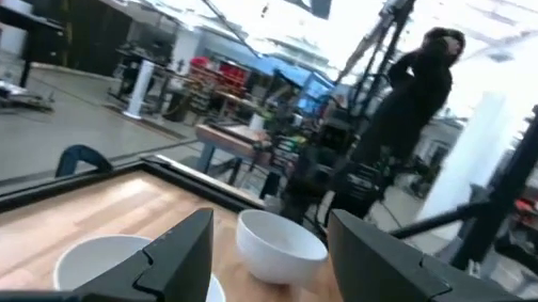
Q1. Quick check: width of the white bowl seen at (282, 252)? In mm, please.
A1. About 126 mm

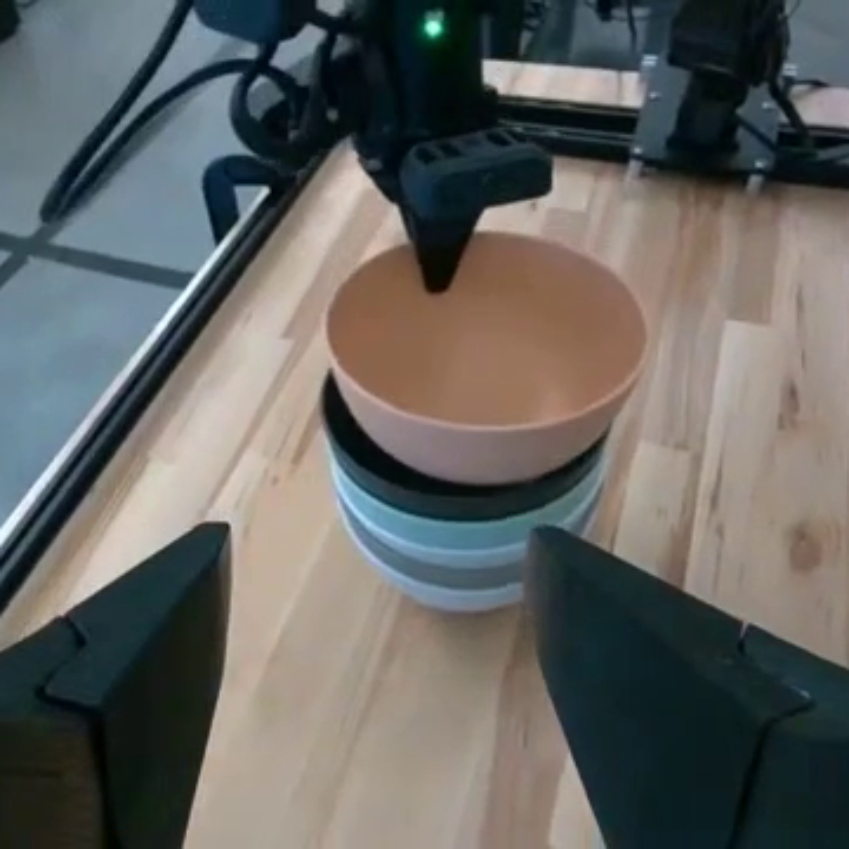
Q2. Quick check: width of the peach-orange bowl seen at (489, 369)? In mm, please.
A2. About 142 mm

